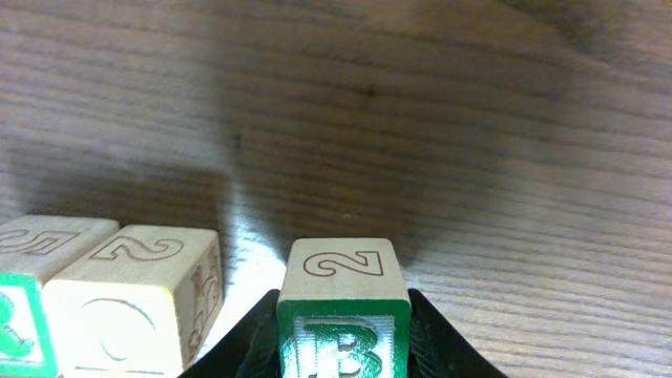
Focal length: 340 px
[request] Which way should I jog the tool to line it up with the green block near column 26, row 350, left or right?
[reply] left
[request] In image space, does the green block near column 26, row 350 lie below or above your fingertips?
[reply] below
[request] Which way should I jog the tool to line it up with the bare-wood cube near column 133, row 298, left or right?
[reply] left
